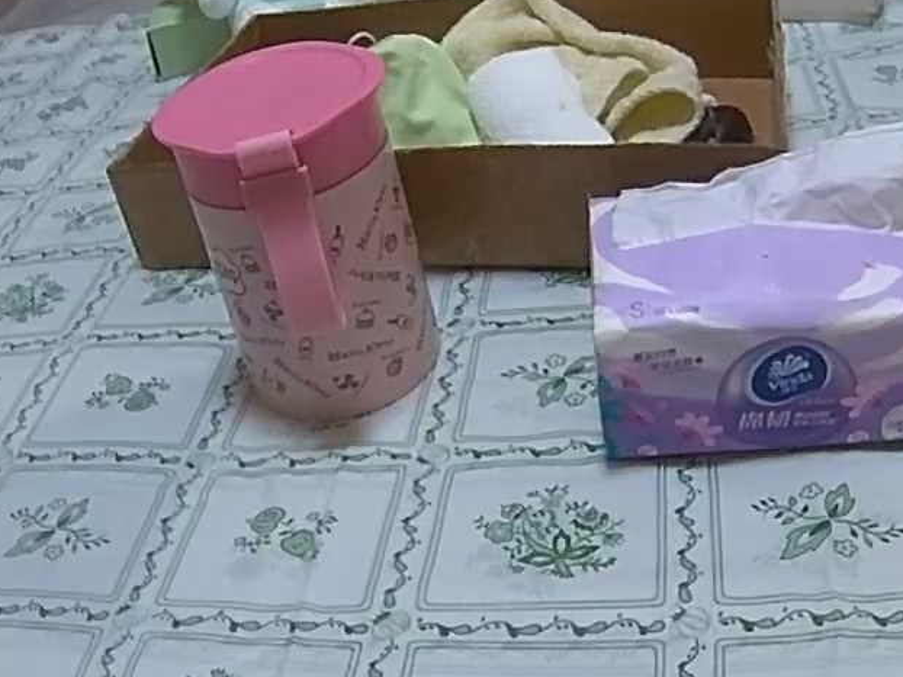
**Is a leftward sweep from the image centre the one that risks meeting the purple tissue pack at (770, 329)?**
no

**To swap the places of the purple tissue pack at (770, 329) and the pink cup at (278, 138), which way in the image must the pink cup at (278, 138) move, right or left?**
right

